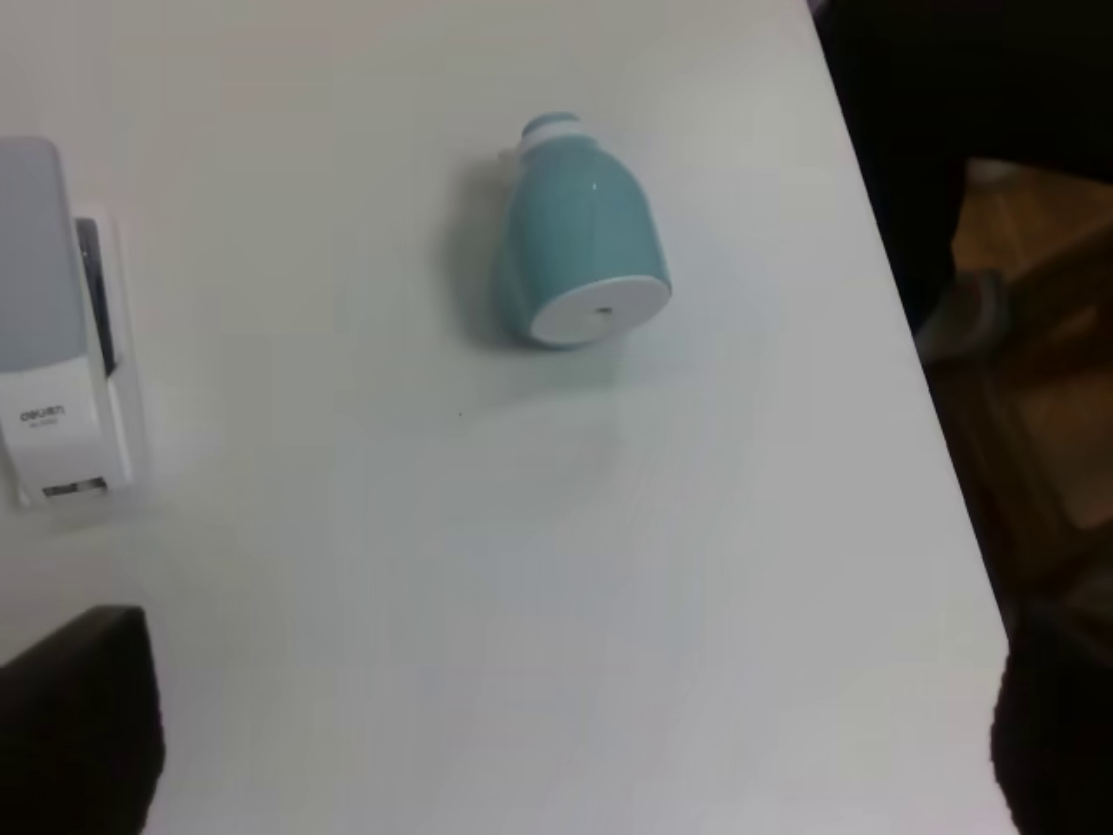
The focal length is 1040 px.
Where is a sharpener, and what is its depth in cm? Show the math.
Location: (585, 253)
Edges: (530, 124), (597, 340)
Size in the image = sqrt((597 - 530)**2 + (340 - 124)**2) = 226 px
Physical size ~ 9.4 cm
Depth = focal length * physical size / size in the image = 1040 * 9.4 / 226 = 43.3 cm
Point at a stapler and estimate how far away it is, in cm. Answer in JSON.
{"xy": [54, 348], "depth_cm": 39.0}
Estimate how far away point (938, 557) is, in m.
0.47
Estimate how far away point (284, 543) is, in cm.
43.8
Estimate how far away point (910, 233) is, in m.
0.95
